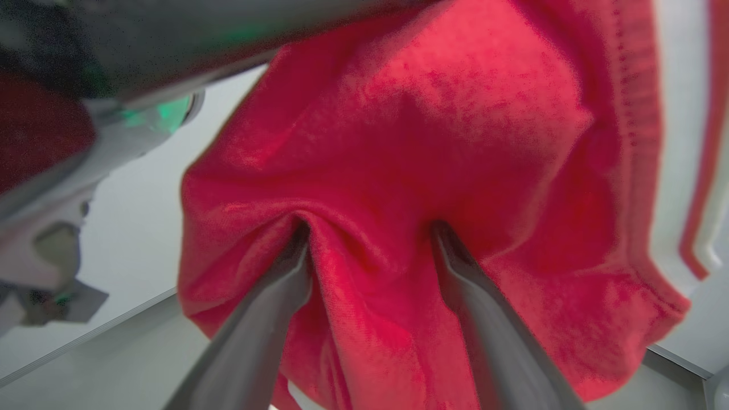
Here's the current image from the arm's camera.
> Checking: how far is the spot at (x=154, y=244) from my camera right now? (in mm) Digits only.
516
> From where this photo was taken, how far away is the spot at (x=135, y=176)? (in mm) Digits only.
450
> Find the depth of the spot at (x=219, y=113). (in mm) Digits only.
506
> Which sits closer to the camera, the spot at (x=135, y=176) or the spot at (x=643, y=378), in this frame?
spot at (x=135, y=176)
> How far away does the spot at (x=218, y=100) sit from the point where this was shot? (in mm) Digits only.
497
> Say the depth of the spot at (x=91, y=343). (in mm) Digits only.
540
